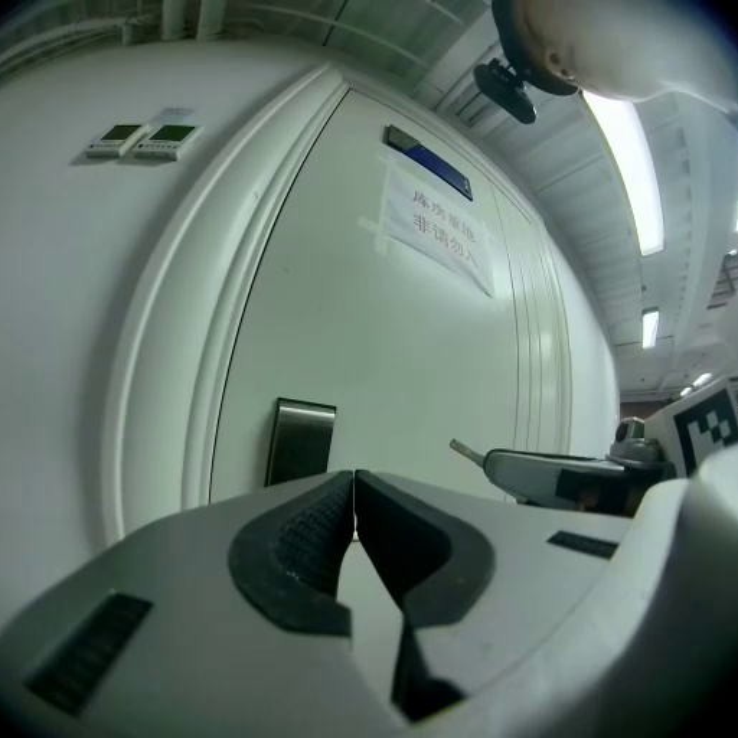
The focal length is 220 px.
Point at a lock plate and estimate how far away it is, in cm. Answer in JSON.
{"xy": [300, 440], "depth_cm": 22.6}
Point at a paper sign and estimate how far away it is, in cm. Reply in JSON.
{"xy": [437, 224], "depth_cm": 38.1}
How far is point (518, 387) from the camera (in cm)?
43.5
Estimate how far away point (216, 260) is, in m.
0.204
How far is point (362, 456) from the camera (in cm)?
26.4
